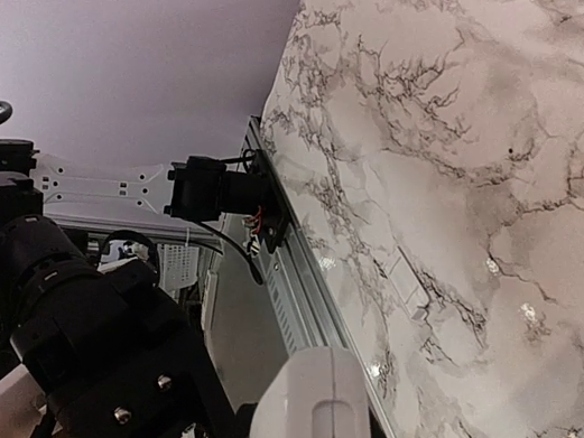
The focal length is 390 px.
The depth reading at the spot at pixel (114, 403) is 0.118 m.
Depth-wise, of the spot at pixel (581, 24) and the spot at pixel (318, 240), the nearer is the spot at pixel (581, 24).
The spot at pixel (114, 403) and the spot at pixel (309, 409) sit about 0.097 m from each other.
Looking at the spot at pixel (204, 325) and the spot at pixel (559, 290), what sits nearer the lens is the spot at pixel (559, 290).
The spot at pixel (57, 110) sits 0.603 m from the camera.
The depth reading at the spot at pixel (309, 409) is 0.057 m.
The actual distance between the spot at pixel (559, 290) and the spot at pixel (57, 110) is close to 0.757 m.
